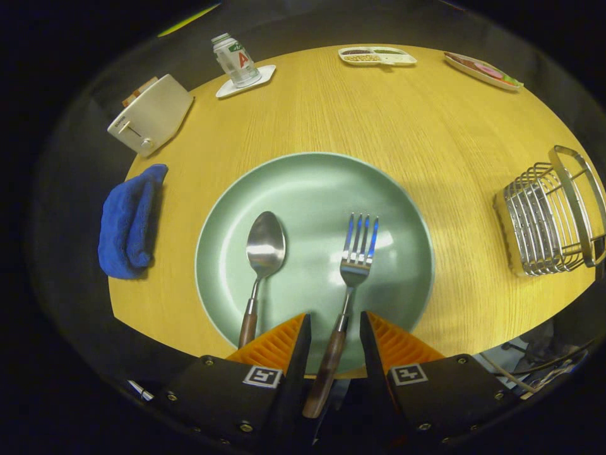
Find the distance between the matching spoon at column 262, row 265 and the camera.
183 mm
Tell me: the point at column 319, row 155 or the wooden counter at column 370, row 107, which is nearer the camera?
the point at column 319, row 155
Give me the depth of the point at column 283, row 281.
182 mm
